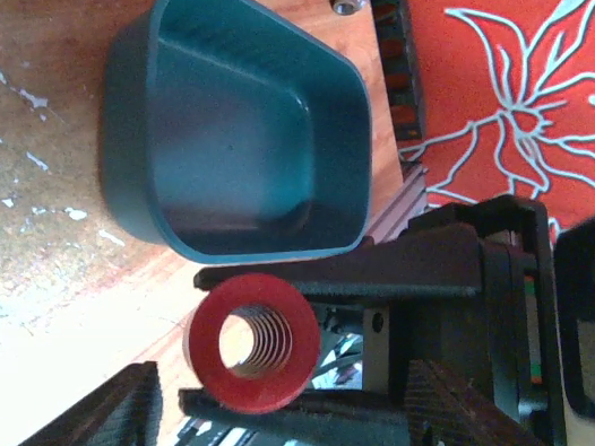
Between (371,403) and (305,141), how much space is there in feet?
1.08

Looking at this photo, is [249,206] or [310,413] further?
[249,206]

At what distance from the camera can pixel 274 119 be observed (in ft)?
1.30

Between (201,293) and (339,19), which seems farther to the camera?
(339,19)

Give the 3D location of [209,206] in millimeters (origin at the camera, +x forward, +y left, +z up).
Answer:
(333, 67, 13)

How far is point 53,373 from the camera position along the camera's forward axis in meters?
0.24

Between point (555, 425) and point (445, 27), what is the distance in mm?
599

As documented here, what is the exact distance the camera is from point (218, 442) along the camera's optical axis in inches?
13.86

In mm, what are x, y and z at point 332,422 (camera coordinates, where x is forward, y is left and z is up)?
(113, -9, -51)

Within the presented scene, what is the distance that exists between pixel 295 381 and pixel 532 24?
0.61 m

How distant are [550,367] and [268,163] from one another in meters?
0.30

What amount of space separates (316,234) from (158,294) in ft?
0.50

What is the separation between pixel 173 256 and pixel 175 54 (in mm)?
142

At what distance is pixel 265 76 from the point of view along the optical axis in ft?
1.24

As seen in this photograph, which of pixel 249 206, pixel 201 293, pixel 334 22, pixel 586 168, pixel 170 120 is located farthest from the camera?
pixel 586 168

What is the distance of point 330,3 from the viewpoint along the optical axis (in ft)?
1.56

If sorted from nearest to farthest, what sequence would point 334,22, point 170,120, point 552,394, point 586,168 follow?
point 552,394
point 170,120
point 334,22
point 586,168

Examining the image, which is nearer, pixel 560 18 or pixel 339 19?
pixel 339 19

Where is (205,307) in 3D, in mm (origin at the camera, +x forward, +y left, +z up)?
(97, 21, -19)

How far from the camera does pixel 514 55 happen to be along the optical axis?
0.58 m

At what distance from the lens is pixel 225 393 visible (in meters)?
0.10

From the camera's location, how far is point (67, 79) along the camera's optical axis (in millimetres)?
245

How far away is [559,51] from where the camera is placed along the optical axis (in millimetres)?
556
